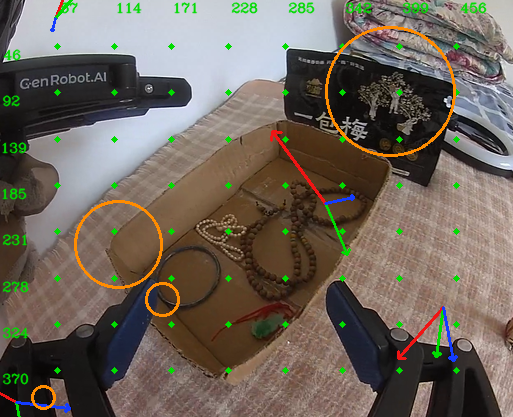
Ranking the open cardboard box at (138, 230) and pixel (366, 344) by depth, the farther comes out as the open cardboard box at (138, 230).
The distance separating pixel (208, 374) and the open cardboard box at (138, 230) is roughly 16 cm.
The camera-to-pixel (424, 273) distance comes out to 22 cm.
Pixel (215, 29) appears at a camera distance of 43 cm.
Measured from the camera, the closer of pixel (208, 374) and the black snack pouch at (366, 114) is pixel (208, 374).
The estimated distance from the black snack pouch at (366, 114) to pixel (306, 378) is 31 cm.
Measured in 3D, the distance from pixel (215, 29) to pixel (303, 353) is 56 cm.
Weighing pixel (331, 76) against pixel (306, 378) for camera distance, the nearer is pixel (306, 378).
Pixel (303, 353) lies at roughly 19 cm from the camera.
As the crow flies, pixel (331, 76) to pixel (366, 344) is 32 cm.
